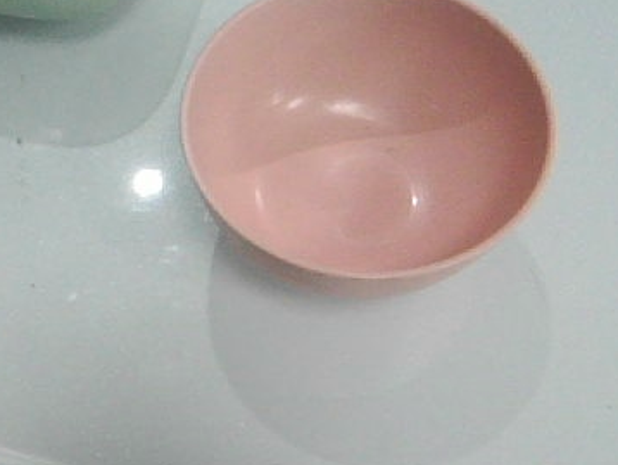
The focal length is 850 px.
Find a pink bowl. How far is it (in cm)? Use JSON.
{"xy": [366, 123], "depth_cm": 36.6}
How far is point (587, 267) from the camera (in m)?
0.349
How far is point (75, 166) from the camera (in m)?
0.377
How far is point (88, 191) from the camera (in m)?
0.372
